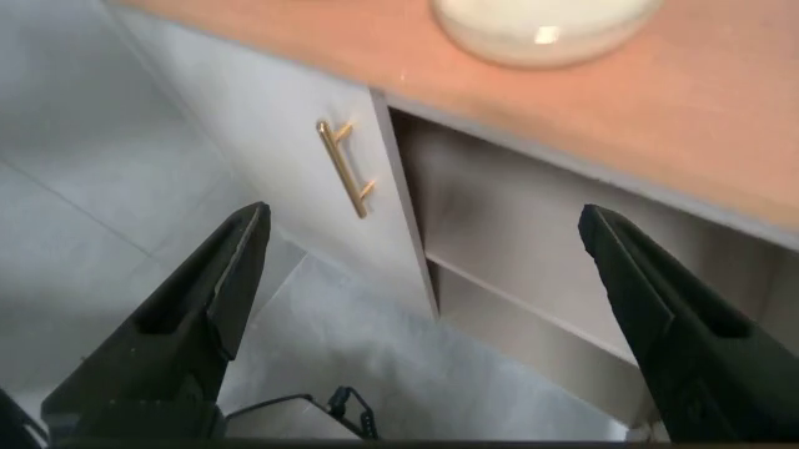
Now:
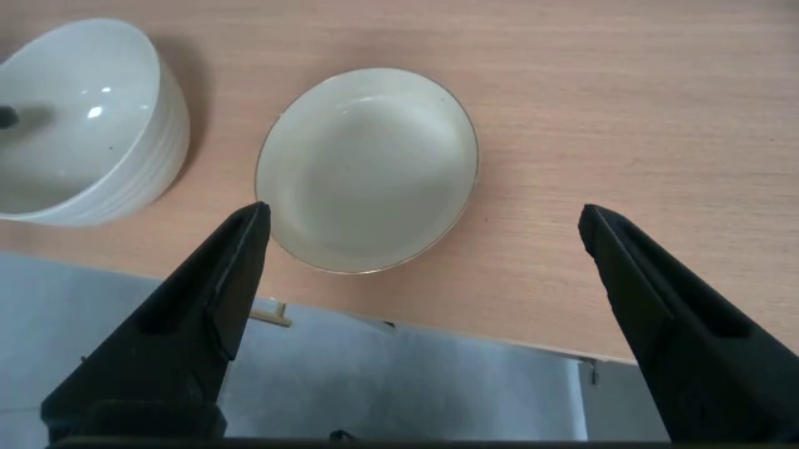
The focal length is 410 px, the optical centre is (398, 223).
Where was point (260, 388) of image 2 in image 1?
[284, 330]
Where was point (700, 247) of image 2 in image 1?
out of view
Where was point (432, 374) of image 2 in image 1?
[457, 384]
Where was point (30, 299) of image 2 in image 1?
[149, 132]
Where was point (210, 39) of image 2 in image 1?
out of view
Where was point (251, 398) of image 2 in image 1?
[272, 336]
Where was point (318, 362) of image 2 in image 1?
[349, 327]
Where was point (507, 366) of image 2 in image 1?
[541, 407]
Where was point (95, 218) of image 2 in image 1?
out of view
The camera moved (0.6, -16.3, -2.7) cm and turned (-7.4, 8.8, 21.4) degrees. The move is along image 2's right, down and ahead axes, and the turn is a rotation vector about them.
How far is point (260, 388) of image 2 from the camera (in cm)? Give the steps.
In image 1: (284, 330)
Lens distortion: small
Corrected for the turn = (284, 330) rotated by (7.4, -8.8, -21.4) degrees = (258, 326)
Disparity in y = 326 - 388 = -62 px
Pixels from centre = 326 - 223 = 103 px
Depth = (focal length * move down - pixels from centre * move ahead) / disparity = (410 * (-16.3) - 103 * (-2.7)) / (-62) = (-6683 - (-278.1)) / (-62) = -6404.9 / (-62) = 103.3 cm
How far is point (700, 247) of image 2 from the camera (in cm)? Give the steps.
In image 1: out of view, so can't triangulate
Depth by eye ~ 23.0 cm
